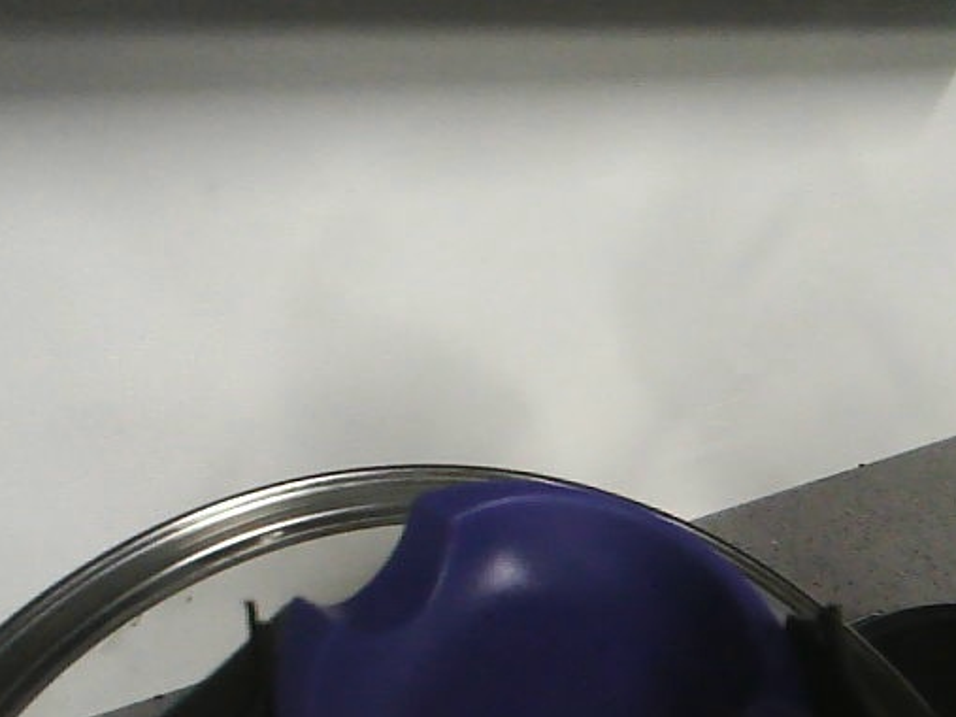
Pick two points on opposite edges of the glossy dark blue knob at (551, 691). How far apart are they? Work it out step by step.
Real size ≈ 5.5 cm
Opposite edges: (278, 691), (802, 691)
Size in the image = 802 - 278 = 524 px
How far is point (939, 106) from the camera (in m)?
0.46
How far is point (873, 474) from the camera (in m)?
0.60
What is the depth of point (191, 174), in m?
0.29
